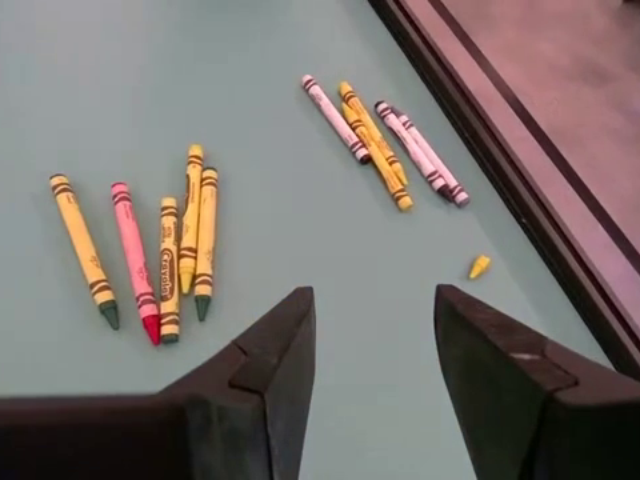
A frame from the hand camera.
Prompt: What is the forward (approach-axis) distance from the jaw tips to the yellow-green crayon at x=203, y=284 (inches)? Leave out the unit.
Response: 4.1

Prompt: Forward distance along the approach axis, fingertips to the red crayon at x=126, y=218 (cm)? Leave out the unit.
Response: 12.4

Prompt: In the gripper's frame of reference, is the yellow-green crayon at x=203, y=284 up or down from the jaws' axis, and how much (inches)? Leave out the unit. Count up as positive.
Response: -1.7

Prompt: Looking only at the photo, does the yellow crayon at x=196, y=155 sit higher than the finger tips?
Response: Yes

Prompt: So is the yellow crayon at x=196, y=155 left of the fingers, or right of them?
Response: left

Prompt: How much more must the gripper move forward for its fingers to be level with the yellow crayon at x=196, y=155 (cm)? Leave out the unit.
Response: 16.4

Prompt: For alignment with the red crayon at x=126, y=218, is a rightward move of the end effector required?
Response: No

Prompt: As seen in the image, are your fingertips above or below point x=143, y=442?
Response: Above

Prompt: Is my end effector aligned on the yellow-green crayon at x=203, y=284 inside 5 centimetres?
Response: No

